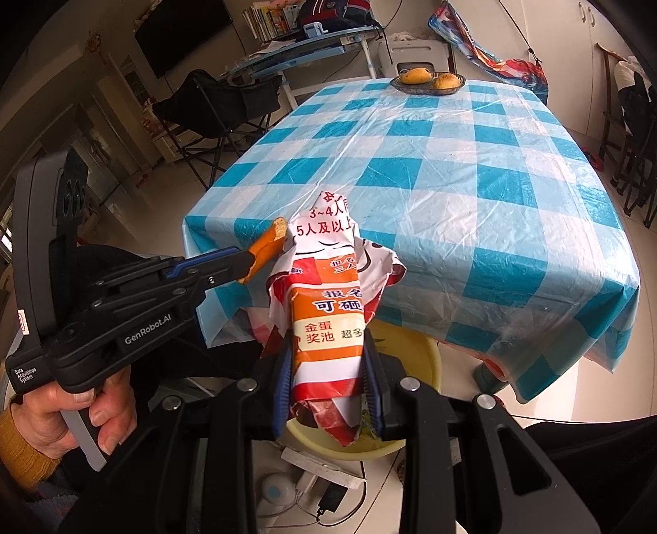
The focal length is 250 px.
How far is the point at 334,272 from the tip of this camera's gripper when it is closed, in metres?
0.038

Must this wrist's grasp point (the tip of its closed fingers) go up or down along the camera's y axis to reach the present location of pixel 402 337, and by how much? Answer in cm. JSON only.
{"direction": "down", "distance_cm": 6.2}

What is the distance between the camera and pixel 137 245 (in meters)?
1.443

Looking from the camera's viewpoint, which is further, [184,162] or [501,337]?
[184,162]

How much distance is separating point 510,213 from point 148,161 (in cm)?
420.0

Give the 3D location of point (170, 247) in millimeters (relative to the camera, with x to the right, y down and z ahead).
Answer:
(-867, -158, 1189)

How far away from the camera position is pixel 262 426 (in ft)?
0.204

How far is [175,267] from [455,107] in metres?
0.405

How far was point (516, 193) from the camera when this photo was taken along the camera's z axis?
156 millimetres

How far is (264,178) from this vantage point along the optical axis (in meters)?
0.279

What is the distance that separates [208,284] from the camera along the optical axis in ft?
0.443

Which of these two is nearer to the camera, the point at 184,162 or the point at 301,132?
the point at 301,132

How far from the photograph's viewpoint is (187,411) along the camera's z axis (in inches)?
2.55

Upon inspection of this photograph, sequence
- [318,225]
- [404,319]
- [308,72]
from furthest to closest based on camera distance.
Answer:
1. [308,72]
2. [404,319]
3. [318,225]

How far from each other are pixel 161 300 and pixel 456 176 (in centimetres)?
22.9

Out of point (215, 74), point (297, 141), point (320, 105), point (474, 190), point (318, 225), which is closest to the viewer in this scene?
point (318, 225)

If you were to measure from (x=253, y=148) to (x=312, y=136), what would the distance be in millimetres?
105

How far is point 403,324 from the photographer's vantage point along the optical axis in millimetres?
276

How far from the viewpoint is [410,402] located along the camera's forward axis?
0.069 meters

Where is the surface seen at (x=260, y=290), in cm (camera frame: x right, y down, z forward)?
(-9.2, 2.0, 33.7)

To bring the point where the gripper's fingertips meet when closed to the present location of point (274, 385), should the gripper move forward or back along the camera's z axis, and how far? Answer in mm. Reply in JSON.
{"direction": "back", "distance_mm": 52}

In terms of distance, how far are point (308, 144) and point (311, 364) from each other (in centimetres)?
30.0

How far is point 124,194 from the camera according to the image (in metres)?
2.688

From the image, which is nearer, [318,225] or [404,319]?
[318,225]

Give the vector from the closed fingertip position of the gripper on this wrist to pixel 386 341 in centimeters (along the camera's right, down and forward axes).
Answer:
(10.1, 7.9, 29.8)

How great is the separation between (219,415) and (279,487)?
511 mm

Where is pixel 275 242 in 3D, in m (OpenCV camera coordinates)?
(-0.038, -0.024, 0.180)
